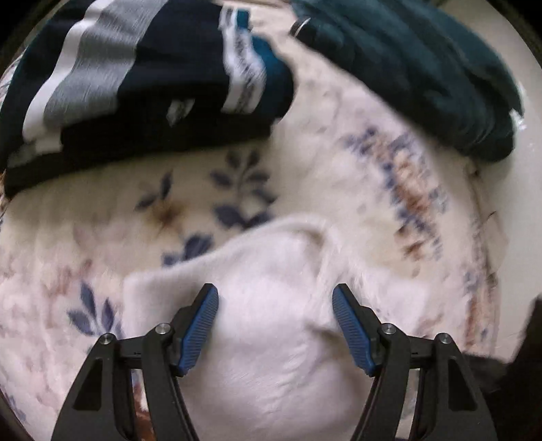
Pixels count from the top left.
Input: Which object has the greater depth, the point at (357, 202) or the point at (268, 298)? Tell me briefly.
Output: the point at (357, 202)
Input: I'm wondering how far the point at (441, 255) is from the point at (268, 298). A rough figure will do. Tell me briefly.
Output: Straight line: 12 in.
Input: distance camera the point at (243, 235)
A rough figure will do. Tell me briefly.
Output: The depth is 6 in.
